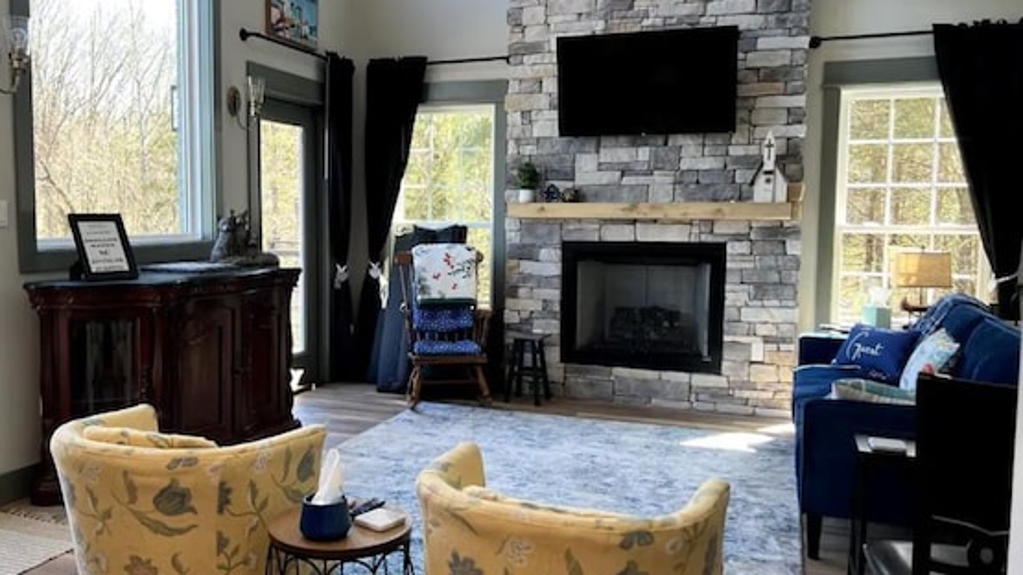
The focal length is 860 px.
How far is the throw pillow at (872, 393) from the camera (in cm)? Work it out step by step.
Opposite edges: (831, 387), (914, 395)
Real span ≈ 32.5 cm
Apparent span = sqrt((914 - 831)^2 + (395 - 387)^2) = 83 px
Depth = focal length * real span / apparent span = 860 * 32.5 / 83 = 336.7 cm
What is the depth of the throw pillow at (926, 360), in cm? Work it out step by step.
Opposite edges: (950, 334), (903, 390)
Real span ≈ 30.8 cm
Apparent span = sqrt((950 - 903)^2 + (390 - 334)^2) = 73 px
Depth = focal length * real span / apparent span = 860 * 30.8 / 73 = 362.8 cm
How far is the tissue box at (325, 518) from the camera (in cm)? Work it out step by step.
Opposite edges: (299, 518), (351, 518)
Real span ≈ 13.5 cm
Apparent span = 351 - 299 = 52 px
Depth = focal length * real span / apparent span = 860 * 13.5 / 52 = 223.3 cm
